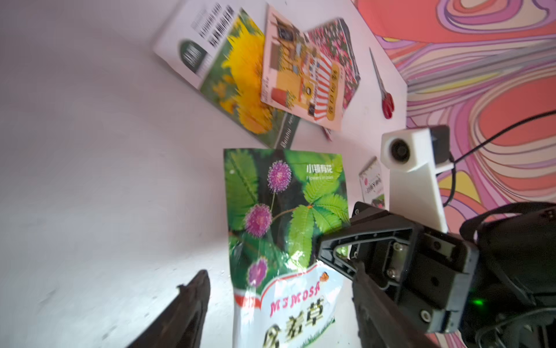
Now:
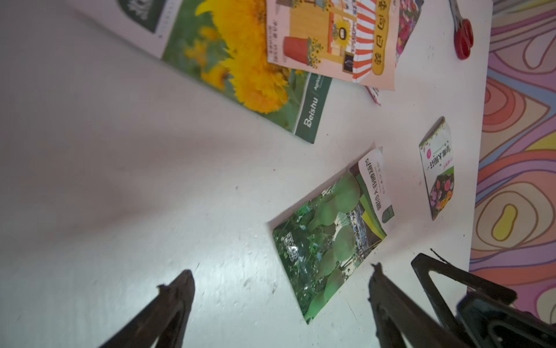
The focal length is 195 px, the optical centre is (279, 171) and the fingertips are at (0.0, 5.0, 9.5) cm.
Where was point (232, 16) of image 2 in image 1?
[242, 70]
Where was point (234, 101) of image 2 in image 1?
[238, 123]
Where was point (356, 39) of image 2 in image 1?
[317, 95]
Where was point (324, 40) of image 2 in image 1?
[296, 93]
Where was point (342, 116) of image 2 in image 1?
[306, 144]
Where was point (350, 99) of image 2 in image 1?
[312, 134]
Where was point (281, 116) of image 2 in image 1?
[266, 137]
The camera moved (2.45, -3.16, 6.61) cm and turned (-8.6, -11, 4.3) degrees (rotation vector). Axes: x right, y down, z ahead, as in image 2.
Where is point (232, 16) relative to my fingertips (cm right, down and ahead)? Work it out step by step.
Match in image 1: (242, 70)
Lens distortion: small
With the camera's turn undone = (242, 70) rotated by (8.6, 11, -4.3) degrees = (269, 34)
Parallax in x = 269 − 232 = 37 px
Pixels from centre = 269 − 279 = -10 px
Depth = (focal length × move right − pixels from centre × move ahead) ÷ parallax = (195 × 2.45 − (-10) × 6.61) ÷ 37 = (477.75 − (-66.1)) ÷ 37 = 543.85 ÷ 37 = 14.7 cm
Right of the camera ≈ -3.5 cm
Down from the camera ≈ -10.9 cm
From the fingertips = (right, down, depth) − fingertips = (-3.5, -10.9, 14.7) − (0.0, 5.0, 9.5) = (-3.5, -15.9, 5.2) cm
Between the fingers? no
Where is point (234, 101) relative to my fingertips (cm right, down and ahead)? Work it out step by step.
Match in image 1: (238, 123)
Lens distortion: small
With the camera's turn undone = (238, 123) rotated by (8.6, 11, -4.3) degrees = (270, 94)
Parallax in x = 270 − 234 = 36 px
Pixels from centre = 270 − 279 = -9 px
Depth = (focal length × move right − pixels from centre × move ahead) ÷ parallax = (195 × 2.45 − (-9) × 6.61) ÷ 36 = (477.75 − (-59.49)) ÷ 36 = 537.24 ÷ 36 = 14.9 cm
Right of the camera ≈ -3.4 cm
Down from the camera ≈ -5.0 cm
From the fingertips = (right, down, depth) − fingertips = (-3.4, -5.0, 14.9) − (0.0, 5.0, 9.5) = (-3.4, -10.0, 5.4) cm
Between the fingers? no
